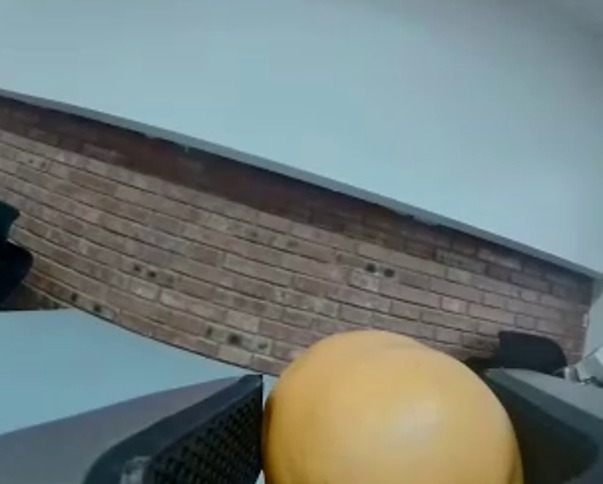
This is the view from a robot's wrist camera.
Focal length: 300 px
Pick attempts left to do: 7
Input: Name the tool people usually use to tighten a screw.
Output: A screwdriver
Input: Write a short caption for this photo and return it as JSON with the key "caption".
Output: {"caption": "A round yellow-orange object at a gripper, with a brick wall behind"}
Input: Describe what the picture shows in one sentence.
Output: A smooth, round yellow-orange object sits between dark gripper fingers in front of a brick wall, with a pale, plain surface above the bricks.
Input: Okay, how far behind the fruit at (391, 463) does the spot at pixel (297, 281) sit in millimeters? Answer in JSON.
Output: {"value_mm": 994}
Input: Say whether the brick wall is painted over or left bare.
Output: Left bare
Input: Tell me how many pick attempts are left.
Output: 7 pick attempts
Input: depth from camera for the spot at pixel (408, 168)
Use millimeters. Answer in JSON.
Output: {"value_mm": 967}
